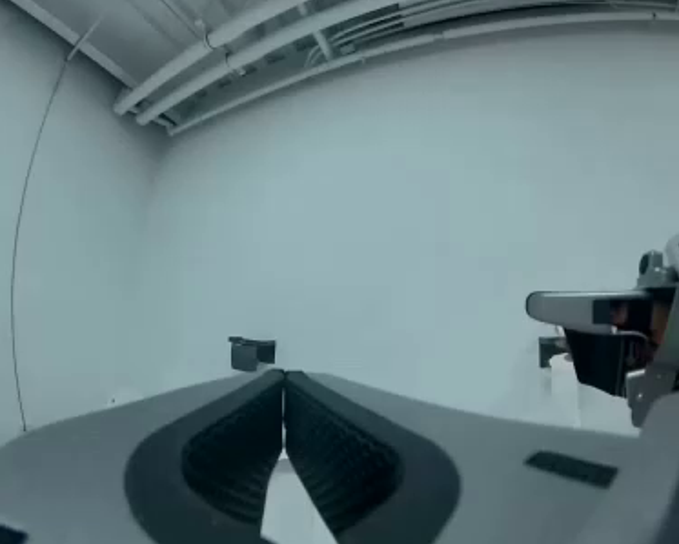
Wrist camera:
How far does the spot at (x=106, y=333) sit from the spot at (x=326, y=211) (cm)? 153.9
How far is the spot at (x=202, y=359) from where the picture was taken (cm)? 122.5
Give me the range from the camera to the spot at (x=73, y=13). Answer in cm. 72.3
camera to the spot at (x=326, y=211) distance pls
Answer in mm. 1185
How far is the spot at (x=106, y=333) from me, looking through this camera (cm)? 132.5
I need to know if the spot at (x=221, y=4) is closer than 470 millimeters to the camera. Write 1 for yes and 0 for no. 0
